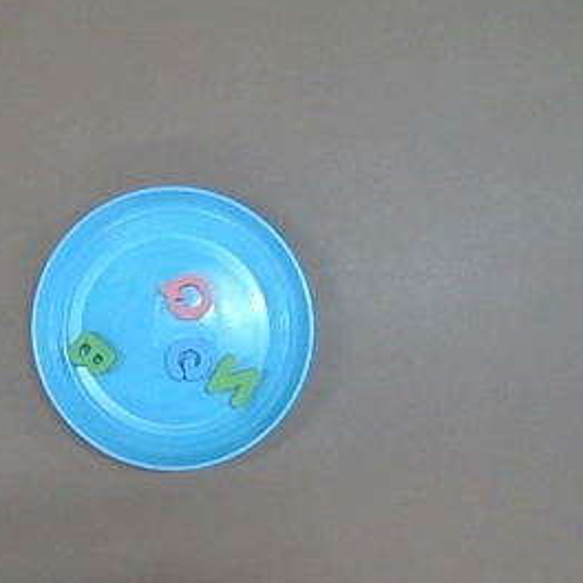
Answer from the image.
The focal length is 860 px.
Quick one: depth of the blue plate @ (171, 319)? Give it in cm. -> The distance from the camera to the blue plate @ (171, 319) is 61.7 cm.
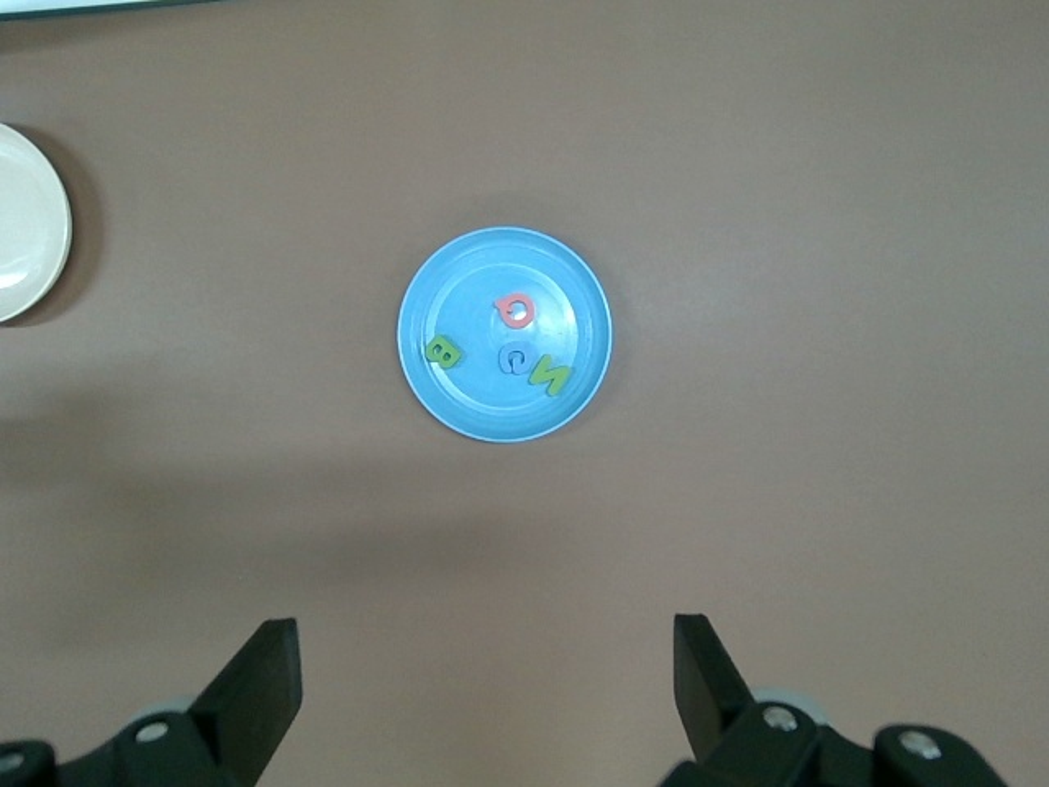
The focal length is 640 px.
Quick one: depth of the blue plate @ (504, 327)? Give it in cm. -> The distance from the camera to the blue plate @ (504, 327) is 60.3 cm.
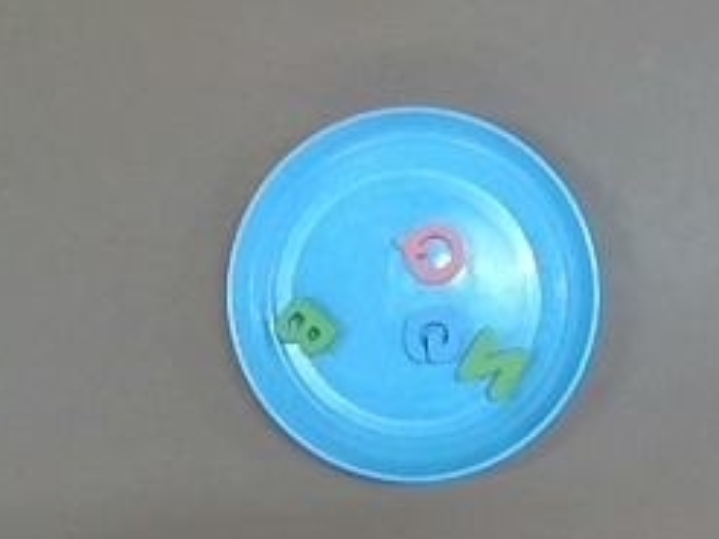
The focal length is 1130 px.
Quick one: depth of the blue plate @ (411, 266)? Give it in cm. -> The distance from the camera to the blue plate @ (411, 266) is 61.5 cm.
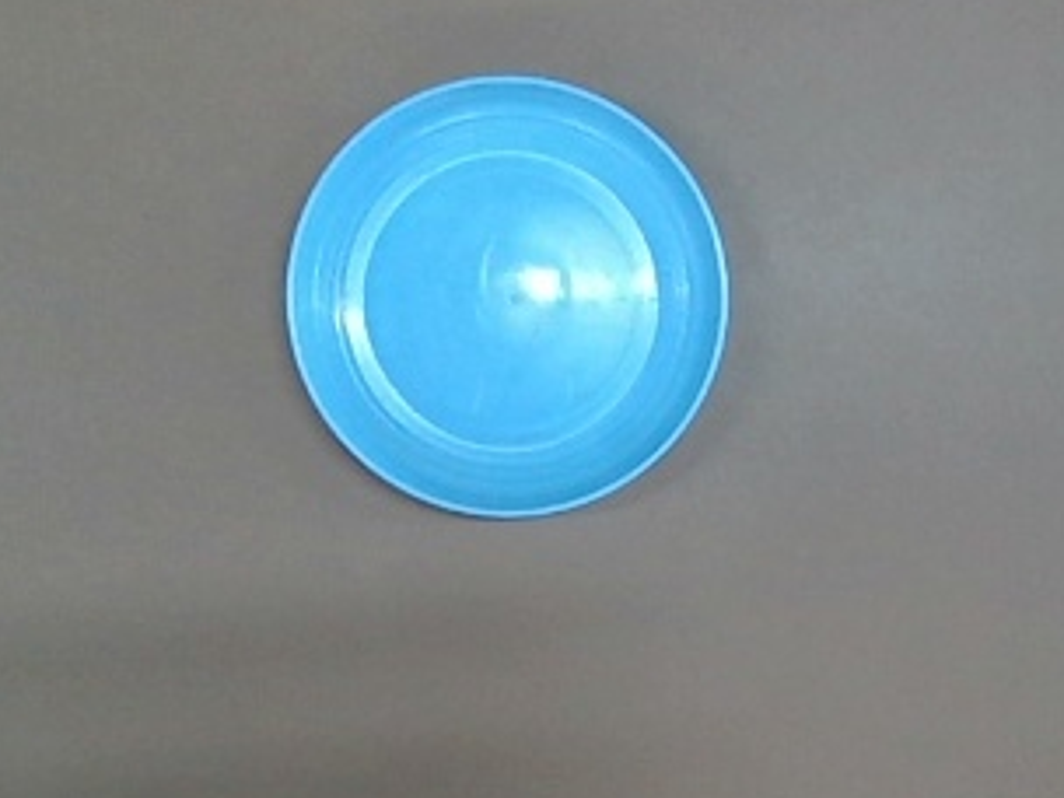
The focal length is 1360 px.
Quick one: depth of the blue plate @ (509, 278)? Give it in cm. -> The distance from the camera to the blue plate @ (509, 278) is 62.7 cm.
